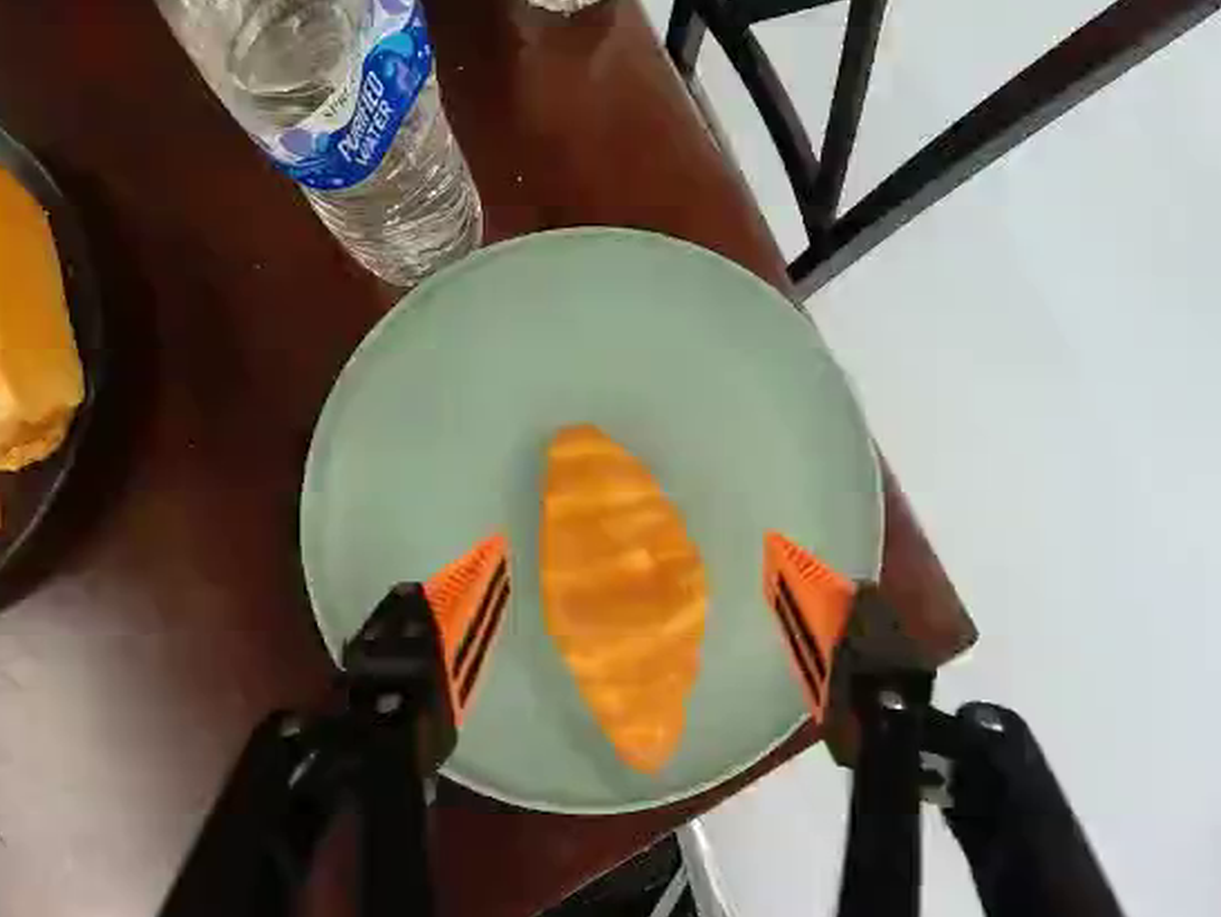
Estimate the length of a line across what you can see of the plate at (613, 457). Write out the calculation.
Physical size ≈ 25.8 cm
Endpoints: (483, 792), (696, 246)
Size in pixels = sqrt((696 - 483)^2 + (792 - 246)^2) = 586 px
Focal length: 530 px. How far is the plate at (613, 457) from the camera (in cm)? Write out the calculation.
Depth = focal length * physical size / size in pixels = 530 * 25.8 / 586 = 23.3 cm
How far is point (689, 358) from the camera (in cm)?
25.9
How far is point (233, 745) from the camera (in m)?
0.229
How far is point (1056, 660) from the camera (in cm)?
100.3
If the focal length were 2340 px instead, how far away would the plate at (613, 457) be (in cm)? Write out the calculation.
Depth = focal length * physical size / size in pixels = 2340 * 25.8 / 586 = 103.0 cm
